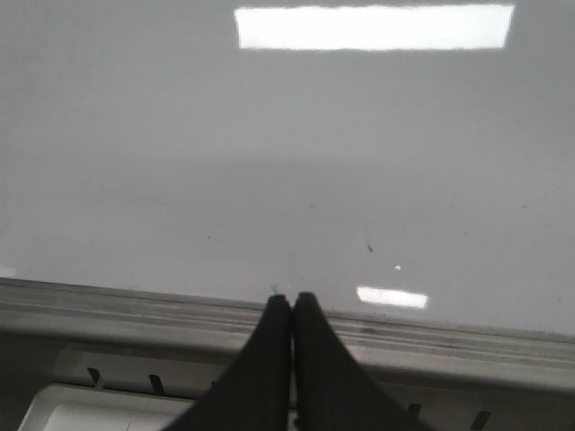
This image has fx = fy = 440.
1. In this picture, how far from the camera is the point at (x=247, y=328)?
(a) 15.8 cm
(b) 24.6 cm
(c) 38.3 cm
a
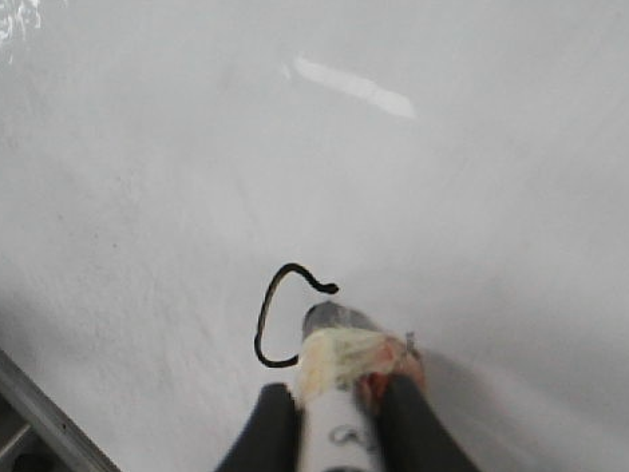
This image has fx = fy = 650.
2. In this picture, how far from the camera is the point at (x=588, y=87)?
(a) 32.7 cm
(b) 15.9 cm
b
